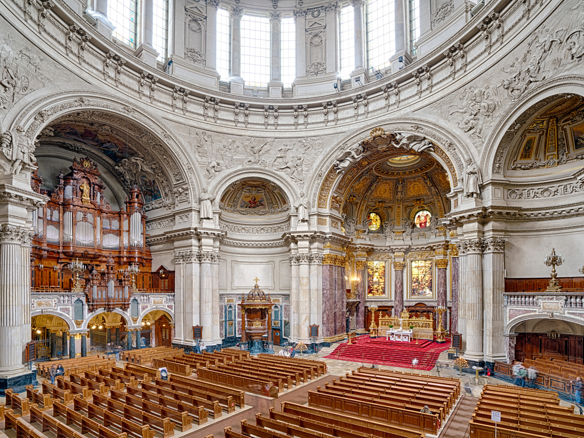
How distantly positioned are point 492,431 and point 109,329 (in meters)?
22.9

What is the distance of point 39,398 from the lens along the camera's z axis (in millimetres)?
14409

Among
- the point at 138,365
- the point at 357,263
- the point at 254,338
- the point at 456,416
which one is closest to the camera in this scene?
the point at 456,416

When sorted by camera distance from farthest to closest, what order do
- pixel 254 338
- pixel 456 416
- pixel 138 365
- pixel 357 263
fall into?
1. pixel 357 263
2. pixel 254 338
3. pixel 138 365
4. pixel 456 416

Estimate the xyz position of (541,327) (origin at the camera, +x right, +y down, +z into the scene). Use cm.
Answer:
(1226, 535, 1957)

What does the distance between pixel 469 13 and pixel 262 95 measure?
1488 centimetres

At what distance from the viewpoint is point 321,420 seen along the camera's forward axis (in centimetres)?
1169

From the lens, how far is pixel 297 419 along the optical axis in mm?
11312

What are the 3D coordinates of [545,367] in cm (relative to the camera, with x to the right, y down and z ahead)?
(1144, 670, 1796)

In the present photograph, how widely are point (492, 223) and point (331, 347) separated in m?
13.4

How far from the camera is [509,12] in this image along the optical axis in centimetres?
1927

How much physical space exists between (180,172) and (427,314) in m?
21.4

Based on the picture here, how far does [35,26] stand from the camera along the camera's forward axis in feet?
62.6

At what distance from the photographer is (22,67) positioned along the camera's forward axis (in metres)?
18.5

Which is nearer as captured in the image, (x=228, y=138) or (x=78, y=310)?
(x=78, y=310)

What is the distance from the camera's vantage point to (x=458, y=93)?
22.4 metres

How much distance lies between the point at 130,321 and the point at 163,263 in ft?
16.1

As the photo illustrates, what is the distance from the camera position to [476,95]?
2130 centimetres

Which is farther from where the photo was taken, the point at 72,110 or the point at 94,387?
the point at 72,110

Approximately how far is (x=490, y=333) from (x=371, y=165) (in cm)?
1430

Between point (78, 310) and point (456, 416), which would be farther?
point (78, 310)

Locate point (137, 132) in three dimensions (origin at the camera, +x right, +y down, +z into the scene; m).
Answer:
(-9.82, -5.51, 25.56)

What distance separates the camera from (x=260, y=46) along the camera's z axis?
3102 centimetres
